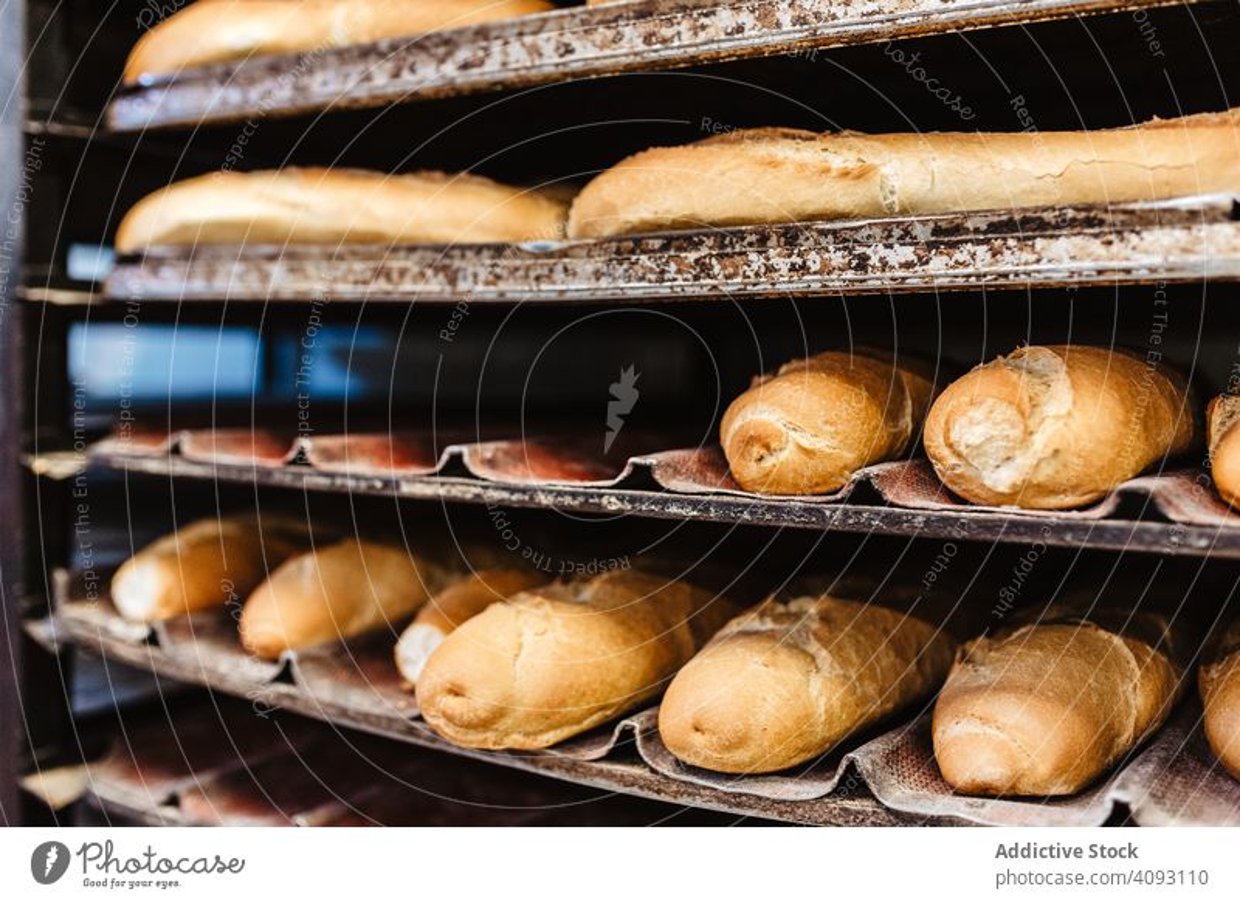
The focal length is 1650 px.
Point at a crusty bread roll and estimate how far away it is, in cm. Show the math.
Position in the image: (337, 211)
Opposite edges: (126, 214), (566, 208)
Size in pixels = sqrt((566 - 126)**2 + (214 - 208)**2) = 440 px
Physical size ~ 26.0 cm
Depth = focal length * physical size / size in pixels = 1650 * 26.0 / 440 = 97.5 cm
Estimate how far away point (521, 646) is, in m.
0.89
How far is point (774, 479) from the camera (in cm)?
83.1
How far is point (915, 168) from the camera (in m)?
0.82
